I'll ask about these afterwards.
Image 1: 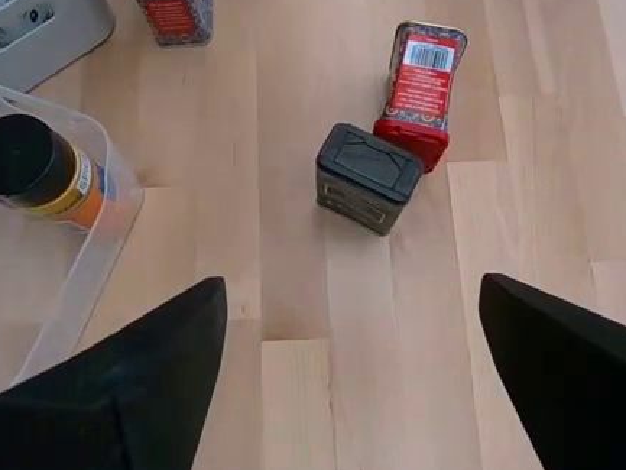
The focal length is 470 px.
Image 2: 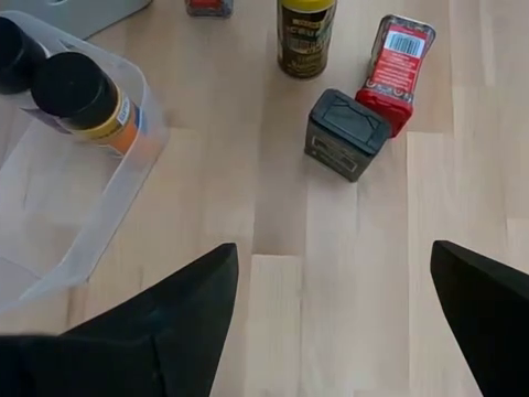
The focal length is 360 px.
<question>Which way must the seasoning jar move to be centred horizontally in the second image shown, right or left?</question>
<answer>right</answer>
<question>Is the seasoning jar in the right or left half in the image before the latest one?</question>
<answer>left</answer>
